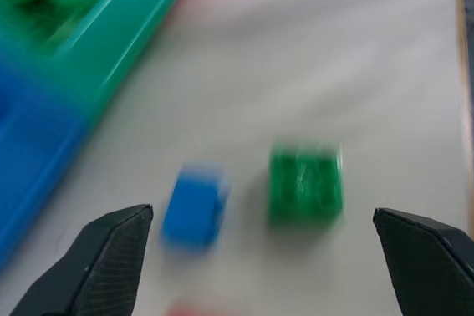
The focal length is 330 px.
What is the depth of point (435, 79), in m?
0.188
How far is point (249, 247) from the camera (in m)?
0.150
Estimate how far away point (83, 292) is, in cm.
6.0
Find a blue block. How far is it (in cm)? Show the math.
Position in the image: (193, 218)
Endpoints: (170, 202), (221, 216)
Apparent size = √((221 - 170)² + (216 - 202)²) = 53 px
True size ≈ 2.4 cm
Depth = focal length · true size / apparent size = 330 · 2.4 / 53 = 14.9 cm
